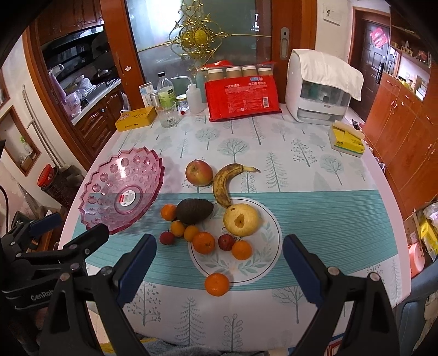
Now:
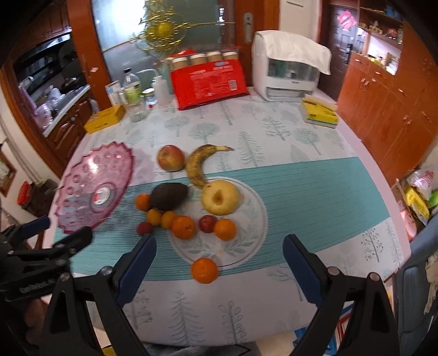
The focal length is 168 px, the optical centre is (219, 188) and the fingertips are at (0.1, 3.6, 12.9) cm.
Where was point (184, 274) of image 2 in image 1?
[197, 284]
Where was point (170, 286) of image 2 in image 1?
[183, 293]
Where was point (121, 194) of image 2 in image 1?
[147, 201]
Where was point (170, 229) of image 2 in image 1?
[191, 242]
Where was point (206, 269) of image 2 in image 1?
[218, 283]
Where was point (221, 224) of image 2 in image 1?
[238, 245]
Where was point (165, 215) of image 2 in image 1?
[188, 228]
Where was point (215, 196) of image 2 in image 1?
[236, 219]
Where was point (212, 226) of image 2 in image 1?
[230, 246]
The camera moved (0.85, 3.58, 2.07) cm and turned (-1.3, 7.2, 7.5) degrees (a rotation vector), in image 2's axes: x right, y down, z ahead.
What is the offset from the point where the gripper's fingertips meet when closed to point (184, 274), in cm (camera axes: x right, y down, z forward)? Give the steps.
In image 1: (197, 284)
Lens distortion: too large to triangulate
Depth ~ 27.1 cm
Right of the camera ~ -6.5 cm
Down from the camera ~ 15.6 cm
Offset = (right, down, depth) - fingertips = (-6.5, 15.6, 27.1) - (0.1, 3.6, 12.9) = (-6.6, 12.0, 14.2) cm
Between the fingers? no
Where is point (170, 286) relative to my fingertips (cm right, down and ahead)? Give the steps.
In image 1: (183, 293)
Lens distortion: too large to triangulate
Depth ~ 25.8 cm
Right of the camera ~ -8.9 cm
Down from the camera ~ 17.7 cm
Offset = (right, down, depth) - fingertips = (-8.9, 17.7, 25.8) - (0.1, 3.6, 12.9) = (-9.0, 14.1, 12.9) cm
Between the fingers? no
